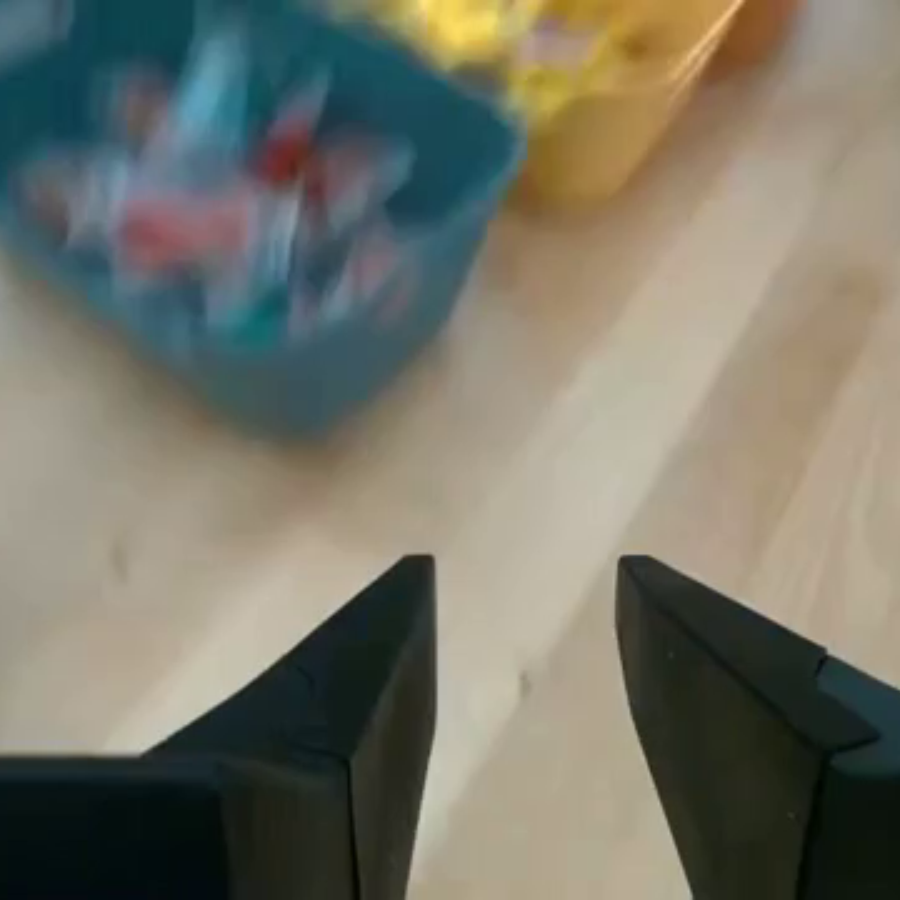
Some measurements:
To bring the yellow bin seen at [593, 141] to the middle of the view, should the viewport pan right or left?
=> Right.
To centre the yellow bin seen at [593, 141], which direction would be productive to pan, right or left?
=> Right.
